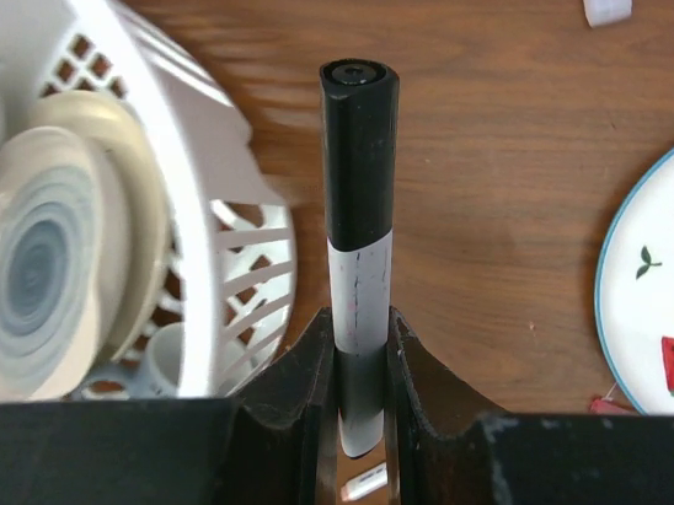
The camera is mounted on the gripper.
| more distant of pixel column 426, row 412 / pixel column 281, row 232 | pixel column 281, row 232 |
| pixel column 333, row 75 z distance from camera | 7.8 centimeters |
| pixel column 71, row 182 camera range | 31.6 centimeters |
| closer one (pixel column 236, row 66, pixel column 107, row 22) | pixel column 107, row 22 |
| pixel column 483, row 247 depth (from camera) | 29.9 centimeters |
